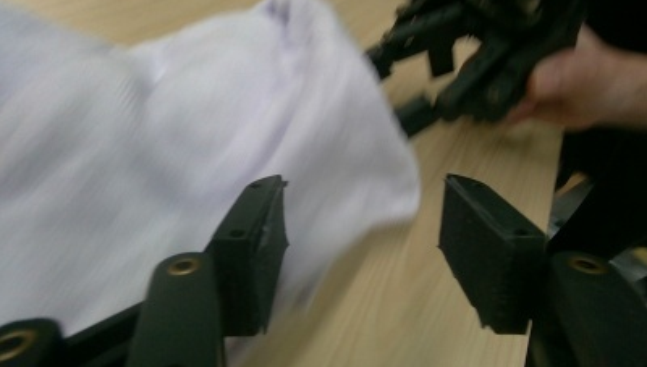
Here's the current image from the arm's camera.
<question>is the camera less than 60 millimetres away from the surface at 15,257
Answer yes or no.</question>
<answer>No</answer>
<question>How far is the surface at 89,246 from me, looking through this camera (millimetres)?</question>
<answer>158 millimetres</answer>
<question>closer one? the surface at 238,183 / the surface at 377,207</question>
<answer>The surface at 238,183</answer>
<question>How distant is the surface at 377,207 from the surface at 238,183 (millimetres)?</question>
<answer>84 millimetres</answer>
<question>Could you estimate how far the surface at 492,26 is from the camera (millimetres)?</question>
<answer>198 millimetres</answer>
<question>the camera and the surface at 431,254 less than 300 millimetres apart? Answer yes or no.</question>
<answer>Yes</answer>
<question>For this image, is the surface at 422,118 less than 500 millimetres away from the camera? Answer yes or no.</question>
<answer>Yes</answer>
